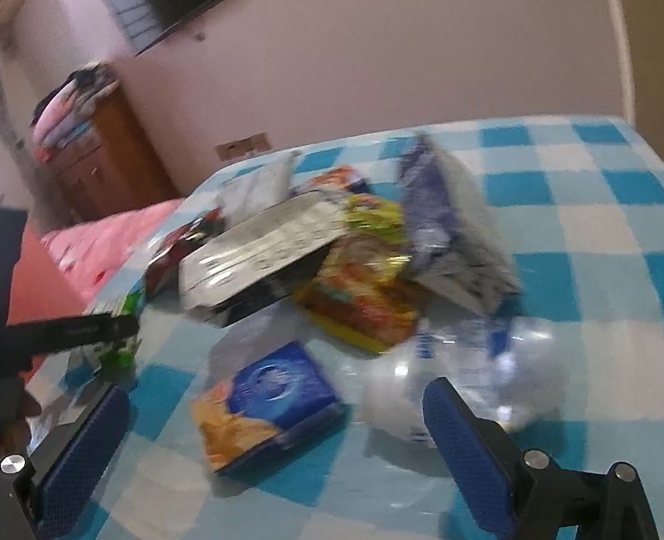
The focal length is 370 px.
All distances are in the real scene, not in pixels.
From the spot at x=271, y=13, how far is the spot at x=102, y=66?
~109.7 cm.

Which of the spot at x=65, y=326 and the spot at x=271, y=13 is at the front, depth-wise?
The spot at x=65, y=326.

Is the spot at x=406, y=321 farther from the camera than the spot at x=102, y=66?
No.

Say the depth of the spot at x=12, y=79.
~173.3 cm.

